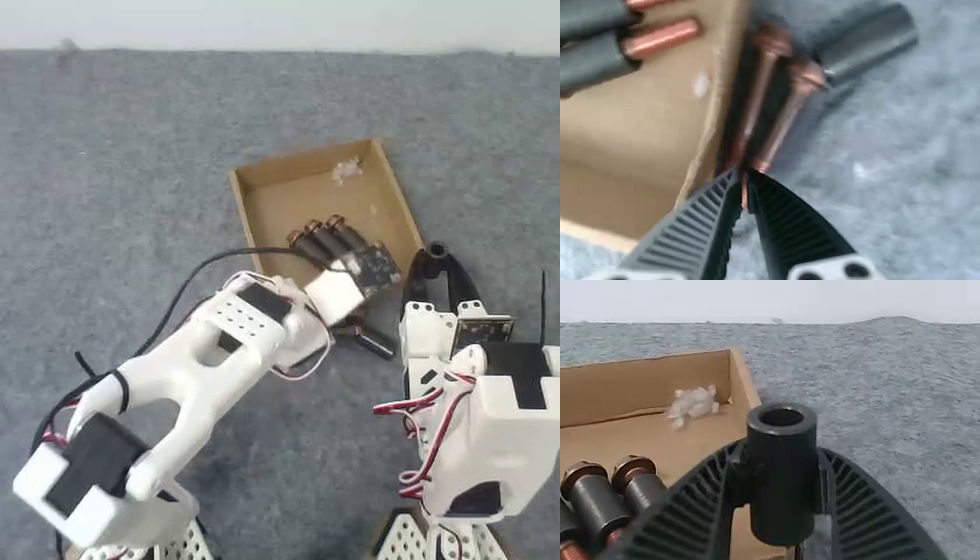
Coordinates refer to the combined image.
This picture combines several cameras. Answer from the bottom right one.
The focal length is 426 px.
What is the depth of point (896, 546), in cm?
8.3
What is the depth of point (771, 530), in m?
0.12
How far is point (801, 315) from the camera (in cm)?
43.3
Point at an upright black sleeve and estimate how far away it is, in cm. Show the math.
Position in the image: (782, 440)
Opposite edges: (781, 403), (781, 545)
Size in the image = 545 − 403 = 142 px
Actual size ≈ 4.0 cm
Depth = focal length × actual size / size in the image = 426 × 4.0 / 142 = 12.0 cm
